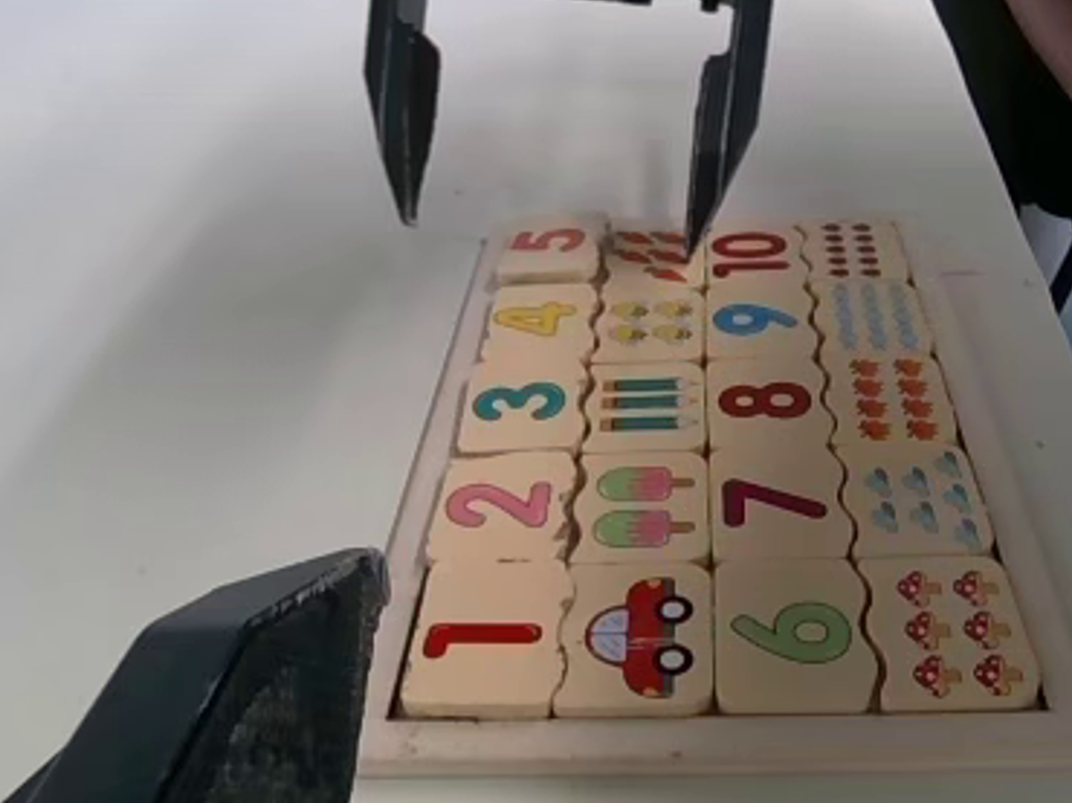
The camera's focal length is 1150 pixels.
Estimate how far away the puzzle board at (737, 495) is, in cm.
25.2
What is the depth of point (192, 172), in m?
0.402
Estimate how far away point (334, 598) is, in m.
0.090
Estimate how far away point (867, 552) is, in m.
0.232
